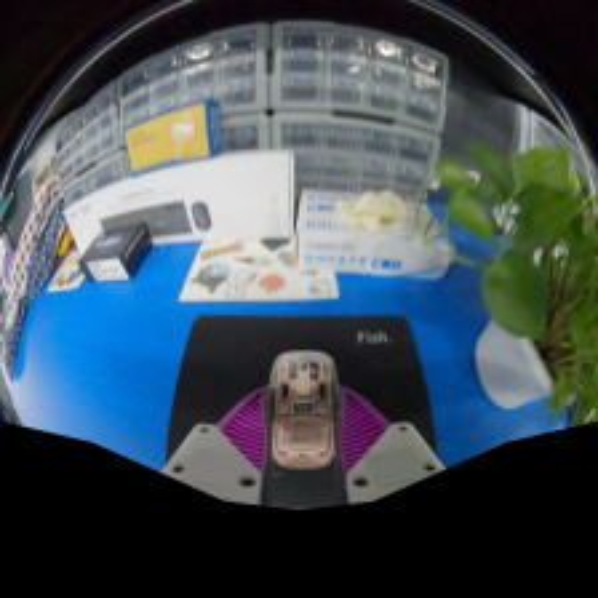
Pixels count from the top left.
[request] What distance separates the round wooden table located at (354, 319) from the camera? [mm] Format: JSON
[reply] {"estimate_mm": null}
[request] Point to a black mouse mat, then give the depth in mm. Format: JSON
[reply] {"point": [321, 345], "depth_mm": 244}
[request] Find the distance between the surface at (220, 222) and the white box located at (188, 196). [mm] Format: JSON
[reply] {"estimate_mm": 70}
